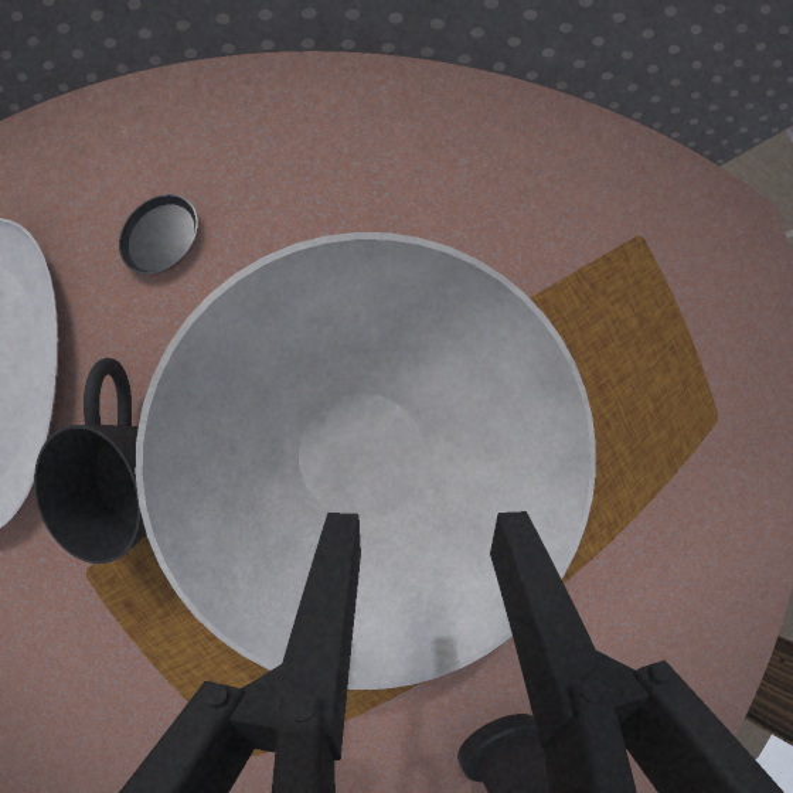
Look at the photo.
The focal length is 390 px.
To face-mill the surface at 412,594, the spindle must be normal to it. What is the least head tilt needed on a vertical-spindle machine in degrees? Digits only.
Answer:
53
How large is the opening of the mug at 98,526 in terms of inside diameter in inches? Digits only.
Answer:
2.9
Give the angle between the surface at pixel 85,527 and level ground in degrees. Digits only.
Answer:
88
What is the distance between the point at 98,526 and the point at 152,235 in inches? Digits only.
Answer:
8.1
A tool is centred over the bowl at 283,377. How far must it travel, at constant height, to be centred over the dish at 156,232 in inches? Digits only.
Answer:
8.5
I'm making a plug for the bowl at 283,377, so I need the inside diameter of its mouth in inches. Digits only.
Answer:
8.4
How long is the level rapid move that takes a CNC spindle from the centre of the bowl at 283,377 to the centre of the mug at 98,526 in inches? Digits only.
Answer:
6.3
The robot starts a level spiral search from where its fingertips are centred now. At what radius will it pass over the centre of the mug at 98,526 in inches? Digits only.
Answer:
6.4
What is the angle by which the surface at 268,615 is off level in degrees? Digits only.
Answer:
61
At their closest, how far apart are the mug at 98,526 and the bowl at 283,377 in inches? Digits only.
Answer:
0.7
